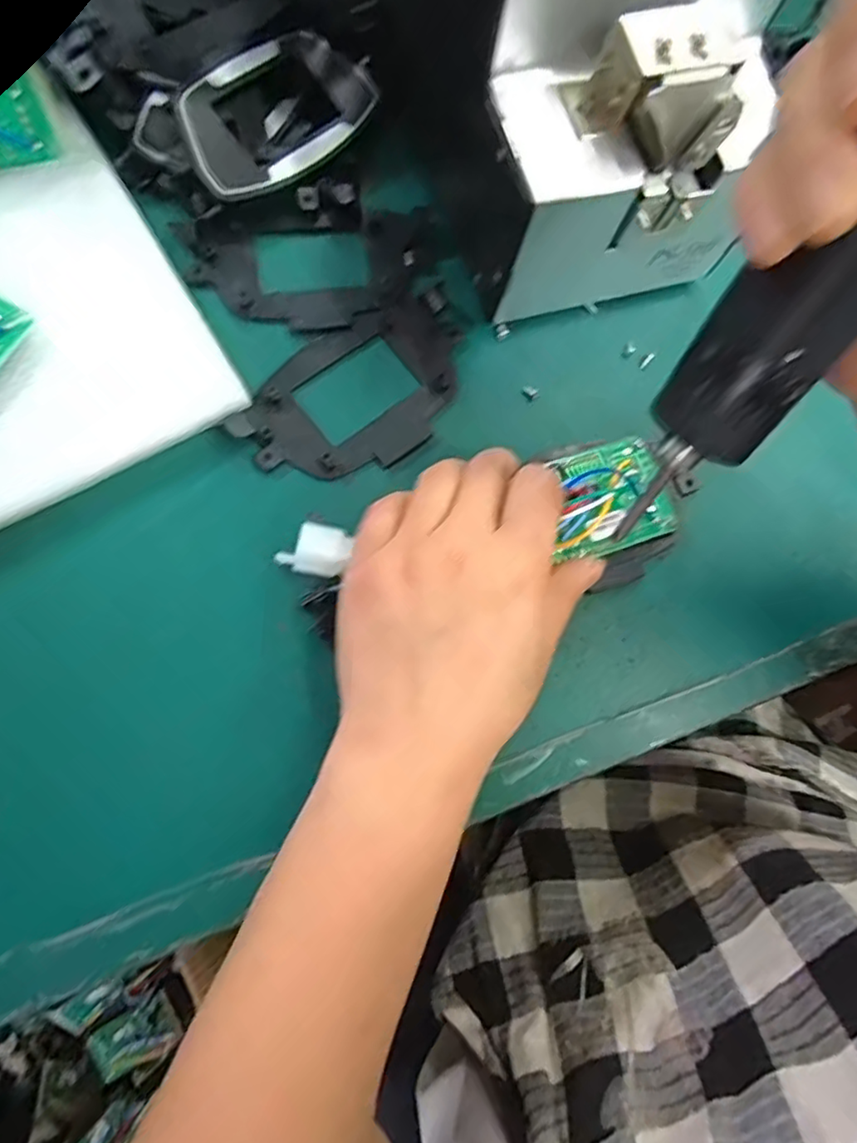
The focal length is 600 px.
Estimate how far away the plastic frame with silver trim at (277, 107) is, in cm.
29.3
